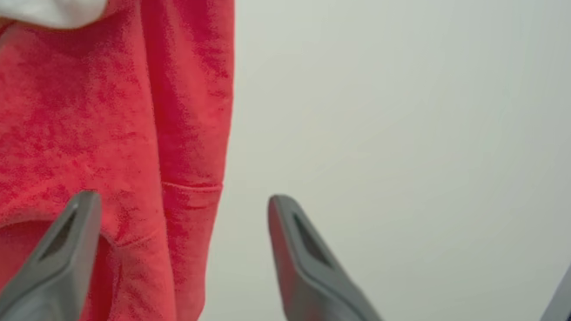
Q: I want to know how far pixel (286, 3) is from the camera.
A: 24.3 inches
Q: What distance separates pixel (548, 296) from pixel (251, 101)?
A: 19.1 inches
Q: Would you say pixel (77, 85) or pixel (507, 194) is farther from the camera?
A: Pixel (507, 194)
Q: Looking at this photo, what's the depth of pixel (548, 296)?
A: 25.2 inches
